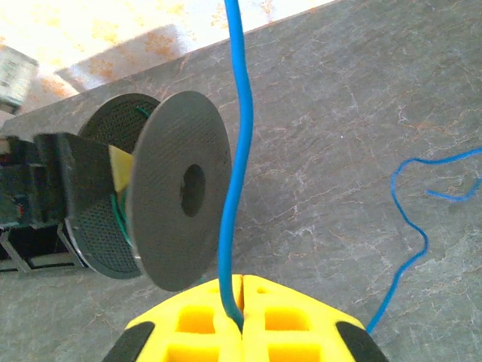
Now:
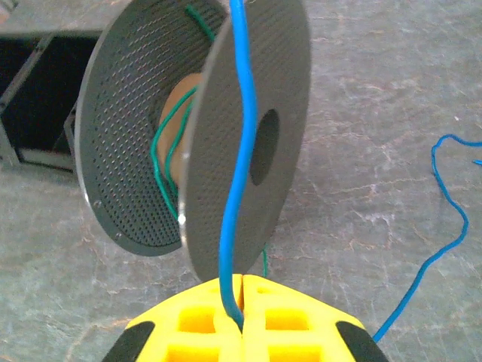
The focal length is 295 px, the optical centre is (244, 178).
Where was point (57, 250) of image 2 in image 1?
[78, 330]
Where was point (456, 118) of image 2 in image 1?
[341, 137]
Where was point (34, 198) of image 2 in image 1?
[50, 294]
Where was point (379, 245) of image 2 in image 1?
[309, 251]
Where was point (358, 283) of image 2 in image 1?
[300, 285]
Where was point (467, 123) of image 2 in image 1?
[349, 138]
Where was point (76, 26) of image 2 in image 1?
hidden
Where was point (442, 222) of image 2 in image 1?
[348, 220]
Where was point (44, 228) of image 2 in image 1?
[63, 315]
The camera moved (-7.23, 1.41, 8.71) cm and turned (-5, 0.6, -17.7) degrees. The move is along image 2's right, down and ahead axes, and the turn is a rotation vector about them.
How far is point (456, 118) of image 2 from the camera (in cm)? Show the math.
In image 1: (341, 137)
Lens distortion: small
Without the rotation = (341, 137) rotated by (5, -0.6, 17.7) degrees = (351, 142)
Parallax in x = 351 - 456 = -105 px
Pixels from centre = 351 - 244 = 107 px
Depth = (focal length × move right - pixels from centre × move ahead) / parallax = (295 × (-7.23) - 107 × 8.71) / (-105) = (-2132.85 - 931.97) / (-105) = -3064.82 / (-105) = 29.2 cm
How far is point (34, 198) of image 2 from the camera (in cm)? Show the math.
In image 1: (50, 294)
Lens distortion: small
Without the rotation = (50, 294) rotated by (5, -0.6, 17.7) degrees = (28, 203)
Parallax in x = 28 - 34 = -6 px, too small to triangulate
Estimated depth ≈ 38.0 cm
